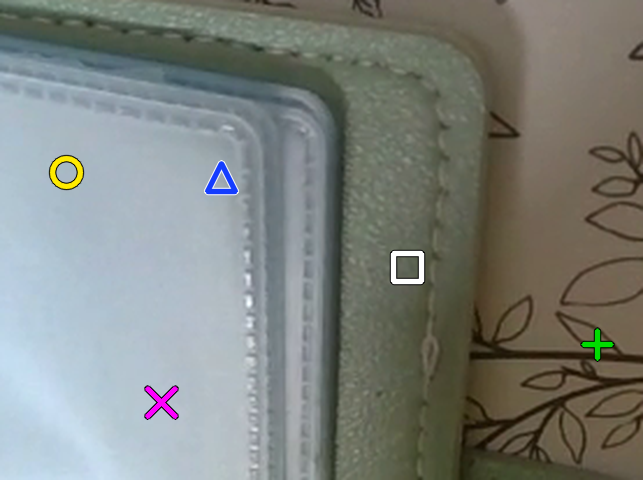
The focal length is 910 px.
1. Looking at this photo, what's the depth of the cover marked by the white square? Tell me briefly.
Roughly 7.8cm.
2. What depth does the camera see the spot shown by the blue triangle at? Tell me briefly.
It's about 7.9cm away.
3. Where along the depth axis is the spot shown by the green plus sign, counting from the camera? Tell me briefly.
Somewhere near 7.9cm.
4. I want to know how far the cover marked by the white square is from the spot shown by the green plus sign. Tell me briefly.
Somewhere around 1.9cm.
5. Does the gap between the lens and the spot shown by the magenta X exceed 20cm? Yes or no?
no
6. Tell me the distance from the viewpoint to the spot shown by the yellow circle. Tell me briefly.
Estimated at 8.5cm.
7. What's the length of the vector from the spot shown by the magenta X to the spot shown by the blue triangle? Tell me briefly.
My estimate is 2.6cm.
